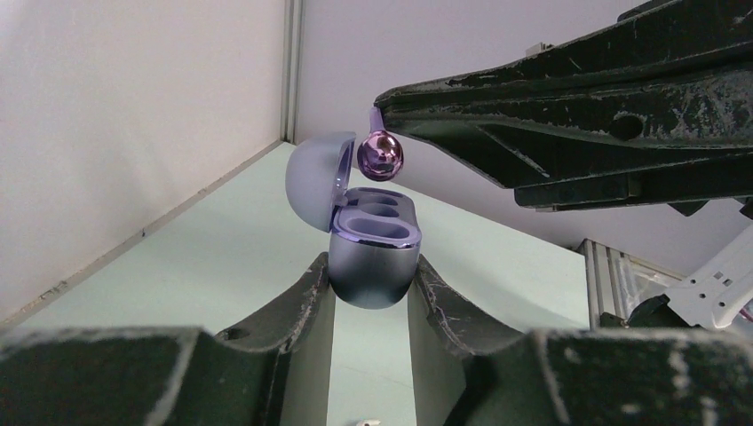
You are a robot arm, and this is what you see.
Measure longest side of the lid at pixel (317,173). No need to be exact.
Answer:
3 cm.
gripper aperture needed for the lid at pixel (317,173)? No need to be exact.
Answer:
2 cm.
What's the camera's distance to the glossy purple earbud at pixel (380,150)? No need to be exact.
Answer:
13 cm.
